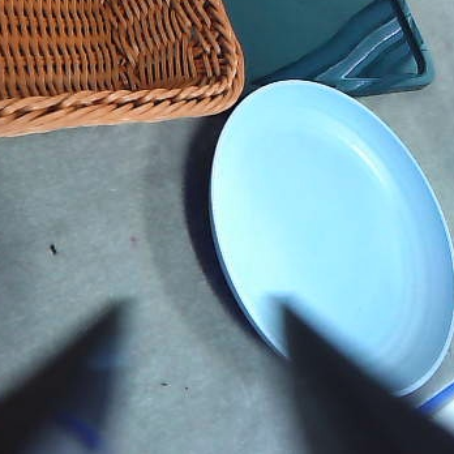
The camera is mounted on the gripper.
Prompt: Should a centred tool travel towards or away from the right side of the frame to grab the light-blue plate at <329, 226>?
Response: Towards.

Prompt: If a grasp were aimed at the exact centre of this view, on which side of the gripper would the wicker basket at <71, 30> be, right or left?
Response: Left.

